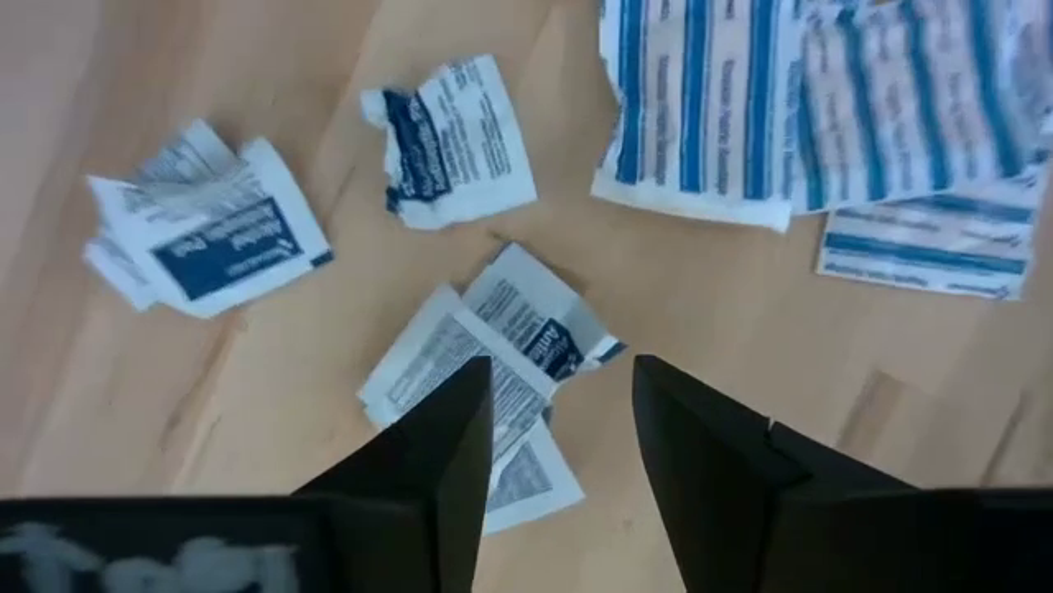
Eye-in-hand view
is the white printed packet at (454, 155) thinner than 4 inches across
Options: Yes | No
Yes
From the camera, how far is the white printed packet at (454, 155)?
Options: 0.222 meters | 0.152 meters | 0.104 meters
0.152 meters
